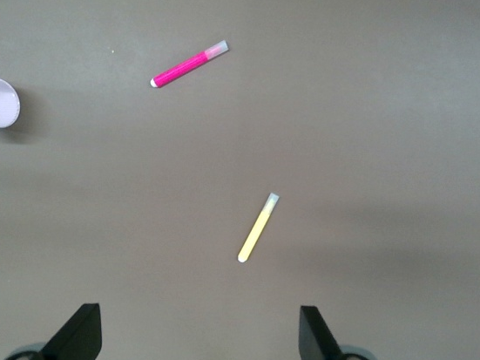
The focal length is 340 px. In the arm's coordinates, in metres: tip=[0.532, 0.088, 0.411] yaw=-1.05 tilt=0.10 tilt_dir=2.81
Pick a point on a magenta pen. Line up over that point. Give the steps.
Magenta pen: pixel (201, 58)
Where the gripper would land: (235, 182)
Gap right in the image: about -0.050 m
Gap up in the image: about 0.195 m
Image right, in the arm's axes = (cos(yaw), sin(yaw)) = (cos(-1.05), sin(-1.05)) = (0.498, -0.867)
Image up, in the arm's axes = (-sin(yaw), cos(yaw)) = (0.867, 0.498)
Move = gap right * image right + gap up * image up = -0.050 * (0.498, -0.867) + 0.195 * (0.867, 0.498) = (0.144, 0.140) m
New position = tip + move = (0.532, 0.088) + (0.144, 0.140) = (0.676, 0.228) m
Length of the move = sqrt(0.144^2 + 0.140^2) = 0.201 m
Lined up before the move (within 0.02 m)? 0.201 >= 0.02, so no
